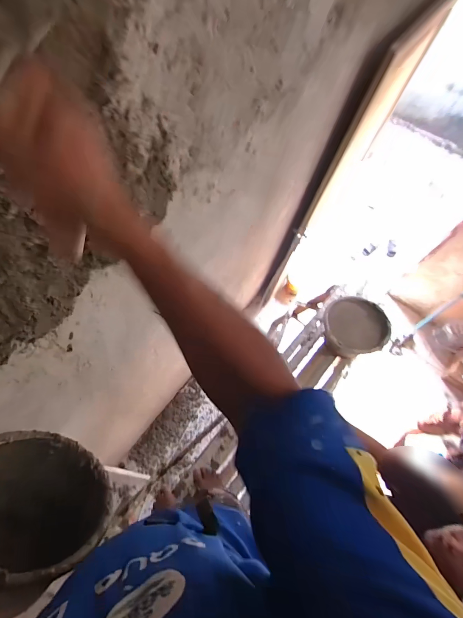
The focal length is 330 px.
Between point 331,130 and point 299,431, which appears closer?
point 299,431

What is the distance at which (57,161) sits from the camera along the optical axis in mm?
226

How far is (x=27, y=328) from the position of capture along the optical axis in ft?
1.823

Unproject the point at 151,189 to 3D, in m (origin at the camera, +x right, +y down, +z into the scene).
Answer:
(-0.155, -0.229, 0.611)

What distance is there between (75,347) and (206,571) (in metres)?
0.617

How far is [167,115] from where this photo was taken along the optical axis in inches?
21.39

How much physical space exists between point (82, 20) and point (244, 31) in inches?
13.74

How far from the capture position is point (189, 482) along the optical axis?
3.956 ft

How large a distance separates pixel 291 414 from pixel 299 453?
1.17 inches

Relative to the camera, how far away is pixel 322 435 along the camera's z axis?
0.863 ft

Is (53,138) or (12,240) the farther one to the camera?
(12,240)

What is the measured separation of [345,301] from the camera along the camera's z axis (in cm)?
140.2

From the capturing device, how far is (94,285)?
25.87 inches

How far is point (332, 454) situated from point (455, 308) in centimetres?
229.5

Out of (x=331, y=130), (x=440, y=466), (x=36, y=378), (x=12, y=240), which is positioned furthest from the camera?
(x=440, y=466)

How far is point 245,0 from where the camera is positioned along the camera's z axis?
530mm

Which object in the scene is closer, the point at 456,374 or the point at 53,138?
the point at 53,138

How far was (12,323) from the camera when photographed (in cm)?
51.6

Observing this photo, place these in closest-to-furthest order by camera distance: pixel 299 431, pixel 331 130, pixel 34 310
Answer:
1. pixel 299 431
2. pixel 34 310
3. pixel 331 130

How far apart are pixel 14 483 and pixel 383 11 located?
5.009 feet

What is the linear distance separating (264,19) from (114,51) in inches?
14.05

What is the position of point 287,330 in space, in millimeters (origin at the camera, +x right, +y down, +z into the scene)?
(320, 129, 1972)

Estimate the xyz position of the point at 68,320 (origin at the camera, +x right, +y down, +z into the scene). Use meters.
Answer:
(-0.343, 0.024, 0.658)
